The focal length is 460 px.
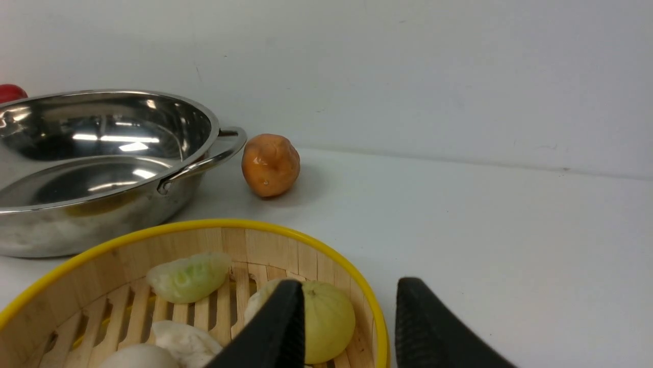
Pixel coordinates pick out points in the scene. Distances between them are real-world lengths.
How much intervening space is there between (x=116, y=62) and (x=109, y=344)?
42.9 centimetres

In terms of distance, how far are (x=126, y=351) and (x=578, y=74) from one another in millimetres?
511

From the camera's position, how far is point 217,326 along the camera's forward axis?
0.321 metres

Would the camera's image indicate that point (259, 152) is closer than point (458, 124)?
Yes

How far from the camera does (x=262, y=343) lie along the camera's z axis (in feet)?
0.276

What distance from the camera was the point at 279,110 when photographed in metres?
0.606

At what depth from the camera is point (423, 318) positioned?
93 millimetres

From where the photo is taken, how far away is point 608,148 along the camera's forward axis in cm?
55.3

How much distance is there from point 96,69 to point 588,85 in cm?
61.0

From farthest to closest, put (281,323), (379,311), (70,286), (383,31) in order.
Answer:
(383,31) > (70,286) > (379,311) > (281,323)

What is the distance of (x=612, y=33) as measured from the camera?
48.4 cm

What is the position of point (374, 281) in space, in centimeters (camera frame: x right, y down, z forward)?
(3.3, 7.5, 39.2)

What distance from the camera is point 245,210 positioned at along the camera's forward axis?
18.87 inches

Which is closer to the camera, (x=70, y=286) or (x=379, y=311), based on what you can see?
(x=379, y=311)

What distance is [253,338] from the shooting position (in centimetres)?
8.6

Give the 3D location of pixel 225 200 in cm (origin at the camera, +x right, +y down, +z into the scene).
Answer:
(-11.8, 0.8, 49.6)

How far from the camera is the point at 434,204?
0.500 meters

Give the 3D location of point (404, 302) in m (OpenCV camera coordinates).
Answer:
(0.015, 0.024, 0.103)

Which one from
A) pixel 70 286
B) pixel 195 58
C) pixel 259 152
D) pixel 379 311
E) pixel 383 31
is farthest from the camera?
pixel 195 58

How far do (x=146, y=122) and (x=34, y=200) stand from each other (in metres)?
0.146

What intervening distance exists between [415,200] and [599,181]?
238 millimetres

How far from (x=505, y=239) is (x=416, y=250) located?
9.2 cm

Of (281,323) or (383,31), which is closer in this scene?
(281,323)
